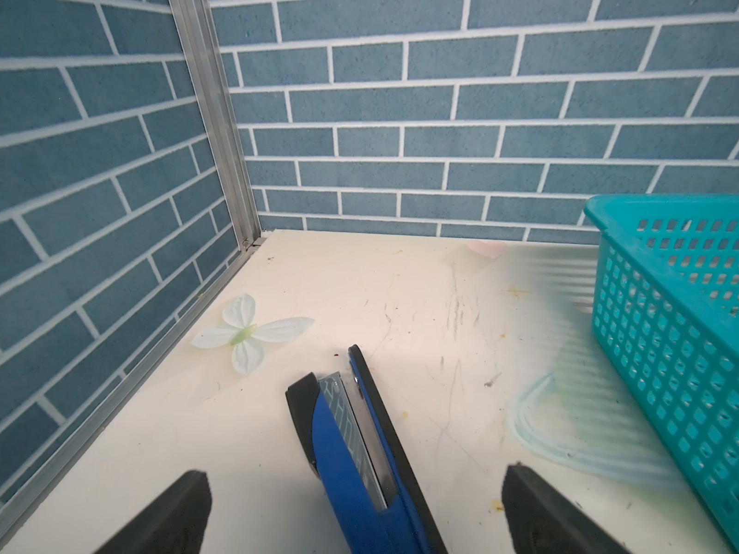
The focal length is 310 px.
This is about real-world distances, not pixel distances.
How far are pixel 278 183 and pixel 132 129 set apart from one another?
0.665ft

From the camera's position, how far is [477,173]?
439 mm

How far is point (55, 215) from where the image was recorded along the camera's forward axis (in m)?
0.253

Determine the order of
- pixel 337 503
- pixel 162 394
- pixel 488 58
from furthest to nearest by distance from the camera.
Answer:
1. pixel 488 58
2. pixel 162 394
3. pixel 337 503

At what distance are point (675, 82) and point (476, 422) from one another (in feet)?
1.328

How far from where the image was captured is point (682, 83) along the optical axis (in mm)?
356

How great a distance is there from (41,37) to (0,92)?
5.8cm

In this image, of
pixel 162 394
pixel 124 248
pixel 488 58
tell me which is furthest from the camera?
pixel 488 58

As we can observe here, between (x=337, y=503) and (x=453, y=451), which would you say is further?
(x=453, y=451)

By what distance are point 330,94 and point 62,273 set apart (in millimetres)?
349

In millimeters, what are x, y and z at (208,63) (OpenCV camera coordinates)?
(-207, -254, 403)

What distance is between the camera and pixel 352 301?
1.114ft

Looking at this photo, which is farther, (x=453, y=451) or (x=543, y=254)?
(x=543, y=254)

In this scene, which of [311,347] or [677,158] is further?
[677,158]

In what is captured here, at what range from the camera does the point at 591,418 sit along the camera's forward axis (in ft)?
0.738

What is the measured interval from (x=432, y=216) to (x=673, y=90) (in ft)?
0.922

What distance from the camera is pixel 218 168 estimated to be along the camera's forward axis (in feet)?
1.504

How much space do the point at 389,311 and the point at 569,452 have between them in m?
0.180

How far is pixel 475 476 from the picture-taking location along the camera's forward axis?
195 millimetres

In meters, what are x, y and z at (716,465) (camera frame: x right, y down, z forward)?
(0.187, 0.095, 0.170)

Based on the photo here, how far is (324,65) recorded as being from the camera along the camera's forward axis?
405mm

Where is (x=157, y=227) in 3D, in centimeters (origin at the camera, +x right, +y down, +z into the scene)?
(-25.1, -5.3, 35.9)

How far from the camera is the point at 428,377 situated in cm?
25.7
